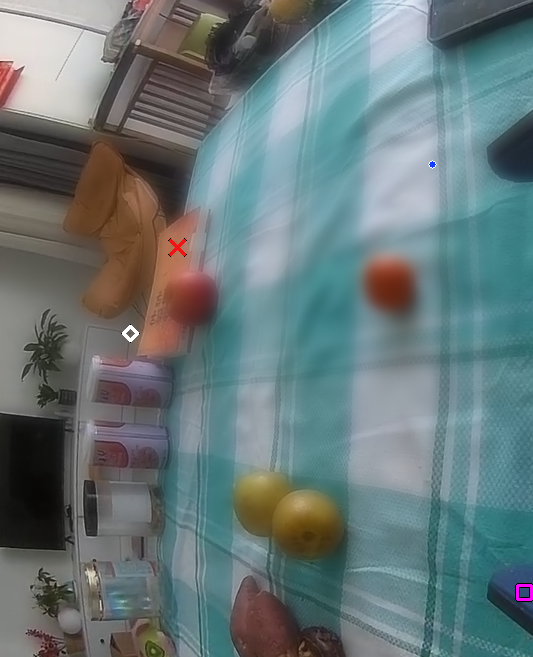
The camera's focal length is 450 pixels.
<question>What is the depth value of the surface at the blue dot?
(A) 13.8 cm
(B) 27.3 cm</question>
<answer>(B)</answer>
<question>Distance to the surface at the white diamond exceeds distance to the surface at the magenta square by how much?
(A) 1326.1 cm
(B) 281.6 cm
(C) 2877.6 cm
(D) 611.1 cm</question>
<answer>(B)</answer>
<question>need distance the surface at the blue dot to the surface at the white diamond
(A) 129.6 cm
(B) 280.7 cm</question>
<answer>(B)</answer>
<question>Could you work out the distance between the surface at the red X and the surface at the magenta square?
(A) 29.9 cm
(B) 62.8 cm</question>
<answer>(B)</answer>
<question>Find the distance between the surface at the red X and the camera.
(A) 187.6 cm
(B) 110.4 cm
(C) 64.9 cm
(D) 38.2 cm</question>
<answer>(C)</answer>
